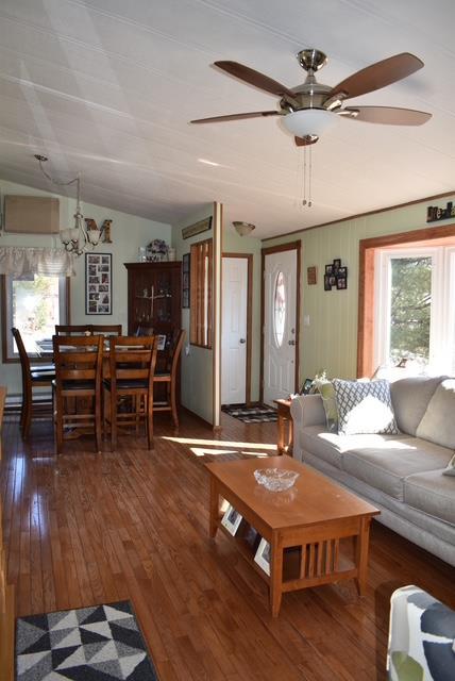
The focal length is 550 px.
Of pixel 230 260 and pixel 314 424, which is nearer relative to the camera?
pixel 314 424

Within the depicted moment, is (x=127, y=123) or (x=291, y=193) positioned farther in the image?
(x=291, y=193)

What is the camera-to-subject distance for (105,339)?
5832 millimetres

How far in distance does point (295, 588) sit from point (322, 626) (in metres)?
0.18

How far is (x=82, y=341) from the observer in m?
4.70

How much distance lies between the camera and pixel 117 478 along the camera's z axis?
13.8 ft

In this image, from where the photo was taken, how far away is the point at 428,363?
4.61 meters

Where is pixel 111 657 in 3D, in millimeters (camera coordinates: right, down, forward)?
(-450, 1223, 2111)

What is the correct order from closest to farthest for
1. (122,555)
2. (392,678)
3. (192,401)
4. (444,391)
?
(392,678) < (122,555) < (444,391) < (192,401)

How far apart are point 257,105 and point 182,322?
3902 millimetres

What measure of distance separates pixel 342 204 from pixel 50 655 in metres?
4.05

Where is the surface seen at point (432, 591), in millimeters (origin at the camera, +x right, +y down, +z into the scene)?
(973, 1190, 2594)

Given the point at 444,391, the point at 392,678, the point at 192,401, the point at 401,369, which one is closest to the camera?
the point at 392,678

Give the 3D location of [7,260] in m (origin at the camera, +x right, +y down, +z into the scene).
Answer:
(-2.78, -1.02, 6.91)

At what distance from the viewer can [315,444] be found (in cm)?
393

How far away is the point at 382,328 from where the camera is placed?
5078 mm

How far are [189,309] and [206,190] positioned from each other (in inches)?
65.2

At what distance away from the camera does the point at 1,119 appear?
14.8ft

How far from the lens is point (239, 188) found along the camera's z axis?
4.97m

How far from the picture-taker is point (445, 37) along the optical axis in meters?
2.19

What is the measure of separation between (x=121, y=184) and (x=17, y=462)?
9.89 feet

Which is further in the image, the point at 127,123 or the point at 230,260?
the point at 230,260

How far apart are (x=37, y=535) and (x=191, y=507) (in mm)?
973
